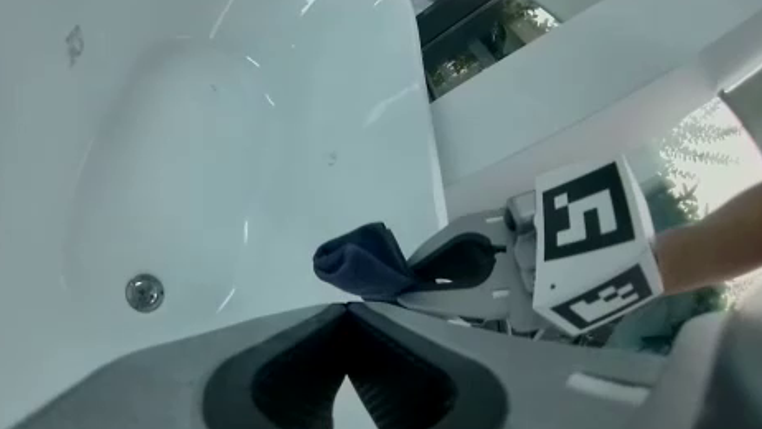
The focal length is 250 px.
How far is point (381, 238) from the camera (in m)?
0.220
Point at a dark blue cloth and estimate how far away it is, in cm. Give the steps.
Pixel: (365, 261)
Edge pixels: (334, 284), (400, 249)
Span in the image = sqrt((400 - 334)^2 + (284 - 249)^2) = 75 px
Actual span ≈ 6.5 cm
Distance from the camera = focal length * actual span / span in the image = 250 * 6.5 / 75 = 21.7 cm
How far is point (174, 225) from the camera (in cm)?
44.3
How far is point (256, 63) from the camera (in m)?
0.724
